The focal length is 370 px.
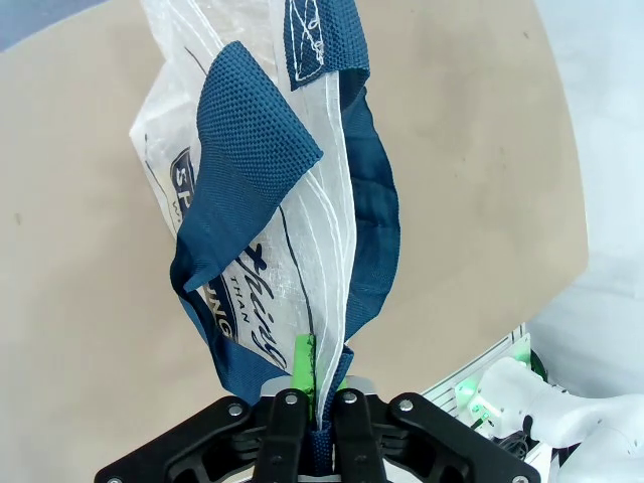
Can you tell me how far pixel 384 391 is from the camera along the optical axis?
0.46 metres

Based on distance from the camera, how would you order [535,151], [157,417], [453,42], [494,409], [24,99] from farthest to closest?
[494,409] > [535,151] > [453,42] > [157,417] > [24,99]

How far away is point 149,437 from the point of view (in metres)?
0.36

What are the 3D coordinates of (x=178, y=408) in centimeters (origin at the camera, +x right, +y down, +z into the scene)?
(-16.3, 18.5, 36.8)

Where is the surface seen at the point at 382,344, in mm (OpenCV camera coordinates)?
(77, 123, 444)

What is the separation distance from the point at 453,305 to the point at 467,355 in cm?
9.7

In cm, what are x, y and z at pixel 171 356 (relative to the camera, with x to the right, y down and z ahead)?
(-16.1, 11.8, 35.8)

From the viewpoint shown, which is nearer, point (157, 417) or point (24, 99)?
point (24, 99)

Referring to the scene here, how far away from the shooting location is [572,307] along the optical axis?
876 mm

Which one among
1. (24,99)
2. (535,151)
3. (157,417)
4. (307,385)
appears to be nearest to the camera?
(307,385)

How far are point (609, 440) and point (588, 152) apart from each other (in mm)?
597

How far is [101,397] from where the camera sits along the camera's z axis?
33.5 centimetres

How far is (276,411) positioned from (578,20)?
83.8 centimetres

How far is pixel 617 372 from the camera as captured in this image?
77.0cm

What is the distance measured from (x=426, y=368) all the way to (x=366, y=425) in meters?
0.43

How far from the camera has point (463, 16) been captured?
0.41 m

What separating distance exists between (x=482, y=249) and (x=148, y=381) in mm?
459

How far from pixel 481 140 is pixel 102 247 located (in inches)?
18.85

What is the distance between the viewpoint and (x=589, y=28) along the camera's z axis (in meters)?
0.49

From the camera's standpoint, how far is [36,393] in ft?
1.00

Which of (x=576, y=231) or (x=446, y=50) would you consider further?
(x=576, y=231)

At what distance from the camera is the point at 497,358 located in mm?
725
